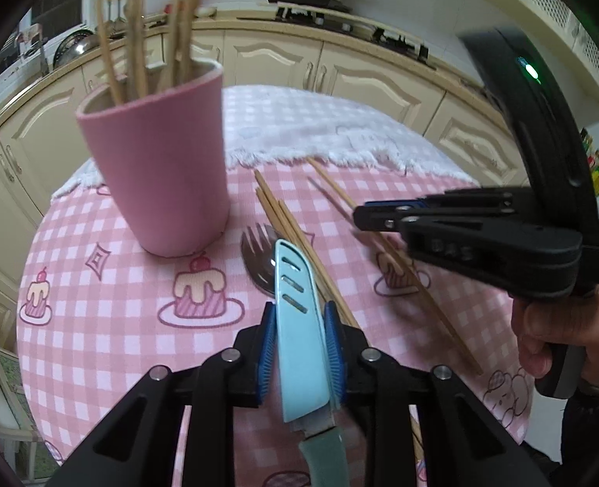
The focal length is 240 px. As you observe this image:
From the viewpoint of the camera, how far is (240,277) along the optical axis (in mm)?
150

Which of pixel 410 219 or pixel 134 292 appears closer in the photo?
pixel 410 219

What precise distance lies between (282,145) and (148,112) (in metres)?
0.172

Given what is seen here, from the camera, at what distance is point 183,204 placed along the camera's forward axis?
4.63 inches

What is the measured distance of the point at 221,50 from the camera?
26.68 inches

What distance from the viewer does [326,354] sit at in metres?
0.107

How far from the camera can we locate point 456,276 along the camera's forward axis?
0.180 meters

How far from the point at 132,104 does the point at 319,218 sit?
0.151 m

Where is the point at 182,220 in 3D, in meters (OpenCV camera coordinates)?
(-0.067, -0.013, 0.126)

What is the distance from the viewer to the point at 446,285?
0.567 feet

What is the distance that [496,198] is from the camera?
10.4 cm

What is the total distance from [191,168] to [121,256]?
0.096 meters

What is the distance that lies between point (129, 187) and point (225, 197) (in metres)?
0.069

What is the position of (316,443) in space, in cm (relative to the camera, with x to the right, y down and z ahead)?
(0.7, 8.3, 7.4)

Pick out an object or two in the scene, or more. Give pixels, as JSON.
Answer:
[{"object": "curved black housing", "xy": [537, 117]}]

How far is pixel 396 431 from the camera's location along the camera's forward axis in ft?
0.138

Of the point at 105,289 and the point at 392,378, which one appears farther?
the point at 105,289

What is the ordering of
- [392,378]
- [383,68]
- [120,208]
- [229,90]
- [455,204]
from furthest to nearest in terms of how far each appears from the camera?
[383,68], [229,90], [455,204], [120,208], [392,378]
